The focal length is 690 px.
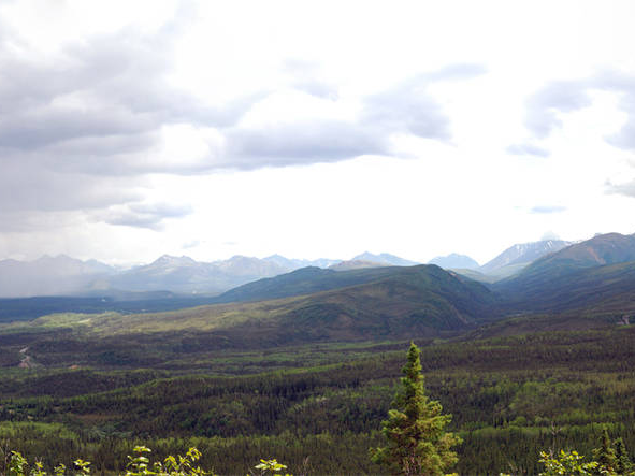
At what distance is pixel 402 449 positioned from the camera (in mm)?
42987

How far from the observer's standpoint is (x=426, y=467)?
138ft

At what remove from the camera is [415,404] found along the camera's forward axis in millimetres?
42267

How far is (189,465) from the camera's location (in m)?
18.9

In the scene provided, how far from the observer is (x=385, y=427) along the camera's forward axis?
42861mm

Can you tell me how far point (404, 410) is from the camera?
42.8 m

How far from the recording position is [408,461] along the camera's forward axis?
140 feet
